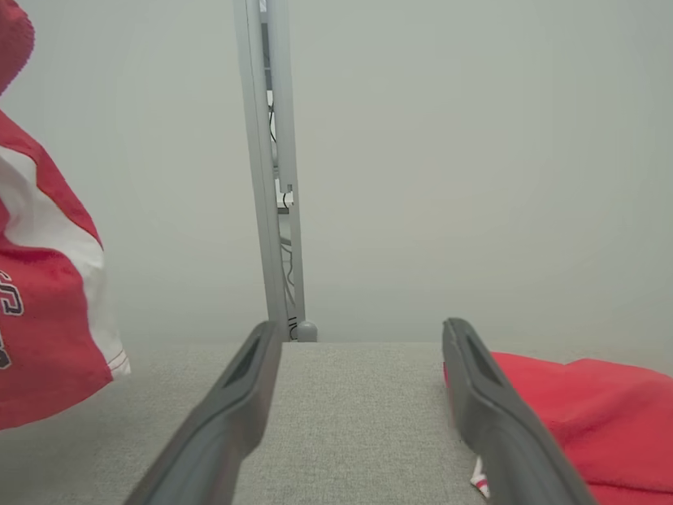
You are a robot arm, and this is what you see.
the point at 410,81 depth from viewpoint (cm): 64.7
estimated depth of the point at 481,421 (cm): 7.3
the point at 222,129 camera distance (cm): 68.1
